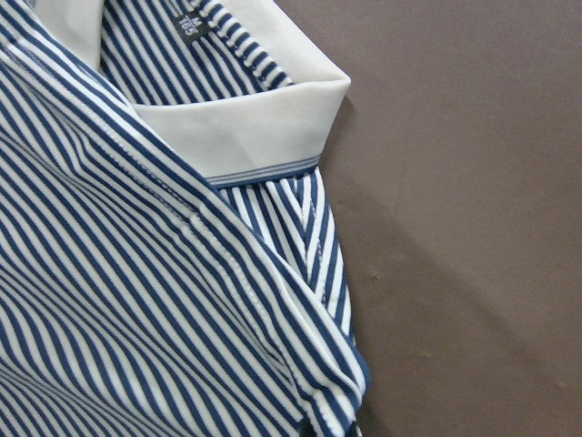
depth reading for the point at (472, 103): 19.2 cm
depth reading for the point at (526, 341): 18.2 cm
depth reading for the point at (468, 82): 19.3 cm
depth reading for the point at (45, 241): 19.6 cm
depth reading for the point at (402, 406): 18.5 cm
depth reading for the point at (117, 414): 18.5 cm
